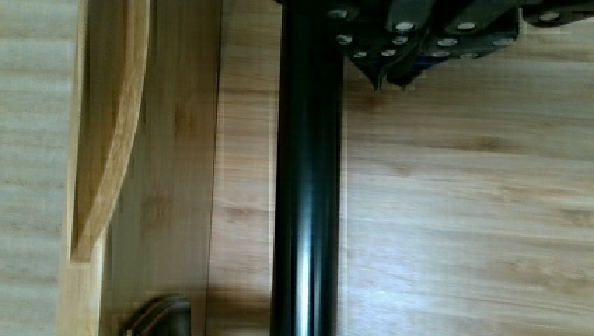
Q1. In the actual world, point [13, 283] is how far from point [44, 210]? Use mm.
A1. Somewhere around 37 millimetres.

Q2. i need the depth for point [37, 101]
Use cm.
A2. Close to 21.0 centimetres.

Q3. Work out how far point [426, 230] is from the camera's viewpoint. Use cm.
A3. 19.3 centimetres or so.

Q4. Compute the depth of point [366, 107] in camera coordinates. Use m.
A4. Looks like 0.200 metres.

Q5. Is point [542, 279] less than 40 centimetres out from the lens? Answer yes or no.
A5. yes

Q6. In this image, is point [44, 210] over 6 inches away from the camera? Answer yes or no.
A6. yes

